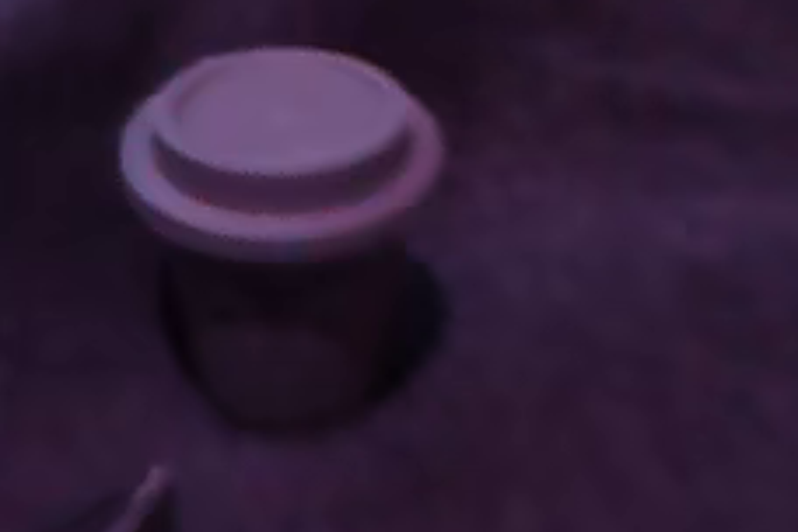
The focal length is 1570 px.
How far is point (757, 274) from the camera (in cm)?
21.3
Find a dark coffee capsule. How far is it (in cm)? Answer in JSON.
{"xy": [278, 229], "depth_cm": 16.9}
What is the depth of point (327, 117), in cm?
17.9
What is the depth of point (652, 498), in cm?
18.3
